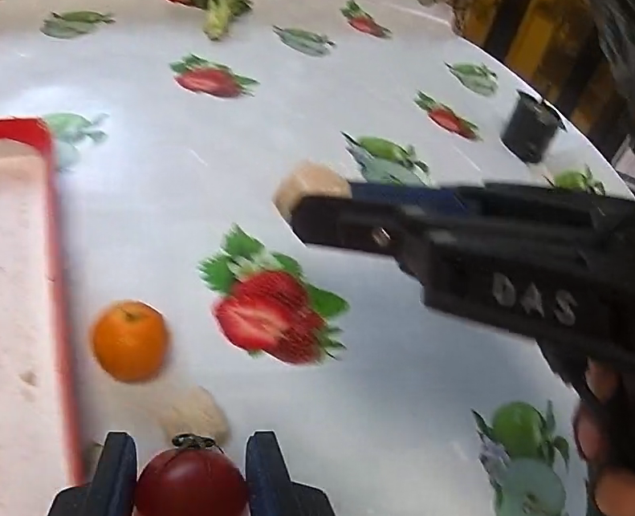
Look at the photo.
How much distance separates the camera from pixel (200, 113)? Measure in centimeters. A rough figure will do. About 38 centimeters
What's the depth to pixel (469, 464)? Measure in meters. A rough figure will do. About 0.24 meters
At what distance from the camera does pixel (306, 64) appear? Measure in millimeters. About 513 millimeters
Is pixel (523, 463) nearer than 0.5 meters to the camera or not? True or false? True
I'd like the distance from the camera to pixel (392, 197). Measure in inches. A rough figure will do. About 7 inches
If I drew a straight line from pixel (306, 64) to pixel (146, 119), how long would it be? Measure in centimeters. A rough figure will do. About 23 centimeters
